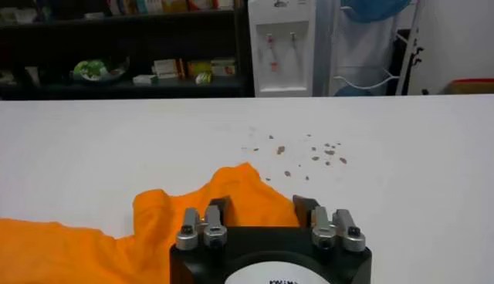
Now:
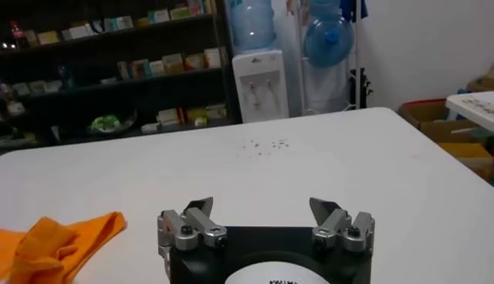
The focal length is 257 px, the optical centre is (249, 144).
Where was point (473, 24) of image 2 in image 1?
out of view
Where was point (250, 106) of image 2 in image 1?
[265, 65]
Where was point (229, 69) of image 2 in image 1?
[243, 14]
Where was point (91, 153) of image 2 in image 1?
[10, 123]
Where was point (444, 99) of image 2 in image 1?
out of view
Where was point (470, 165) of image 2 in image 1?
out of view
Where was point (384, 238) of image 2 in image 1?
out of view
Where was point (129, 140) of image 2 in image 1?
[75, 107]
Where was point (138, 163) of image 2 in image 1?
[63, 161]
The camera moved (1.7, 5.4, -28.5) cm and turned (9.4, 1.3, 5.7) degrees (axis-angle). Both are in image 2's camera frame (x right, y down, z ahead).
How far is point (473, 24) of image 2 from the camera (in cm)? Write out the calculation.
In image 1: out of view, so can't triangulate
Depth ≈ 161.7 cm
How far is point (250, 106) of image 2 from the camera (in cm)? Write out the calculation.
In image 1: (265, 65)
Lens distortion: small
Corrected for the turn = (265, 65) rotated by (-9.4, -1.3, -5.7) degrees = (253, 108)
Parallax in x = 253 - 250 = 3 px, too small to triangulate
Depth ≈ 158.9 cm
